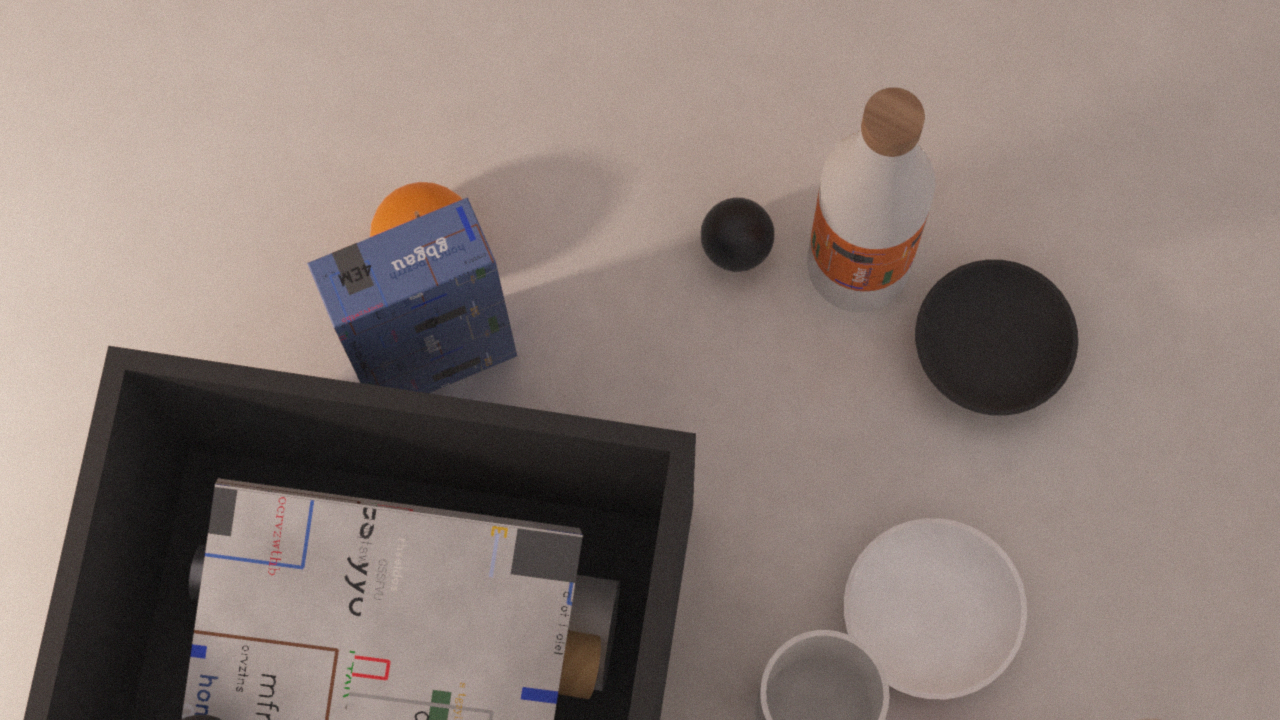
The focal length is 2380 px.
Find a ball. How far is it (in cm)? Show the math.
Pixel: (737, 234)
Opposite edges: (711, 208), (763, 260)
Span in pixels = sqrt((763 - 711)**2 + (260 - 208)**2) = 74 px
Physical span ~ 4.2 cm
Depth = focal length * physical span / span in pixels = 2380 * 4.2 / 74 = 135.1 cm
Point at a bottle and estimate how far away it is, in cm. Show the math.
Pixel: (872, 206)
Opposite edges: (820, 186), (928, 213)
Span in pixels = sqrt((928 - 820)**2 + (213 - 186)**2) = 111 px
Physical span ~ 5.8 cm
Depth = focal length * physical span / span in pixels = 2380 * 5.8 / 111 = 124.4 cm
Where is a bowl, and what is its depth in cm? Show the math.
Pixel: (936, 607)
Opposite edges: (880, 534), (994, 678)
Span in pixels = sqrt((994 - 880)**2 + (678 - 534)**2) = 184 px
Physical span ~ 10.0 cm
Depth = focal length * physical span / span in pixels = 2380 * 10.0 / 184 = 129.3 cm
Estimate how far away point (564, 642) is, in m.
1.21
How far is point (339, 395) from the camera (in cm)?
119.2
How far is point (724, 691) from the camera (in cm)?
131.9
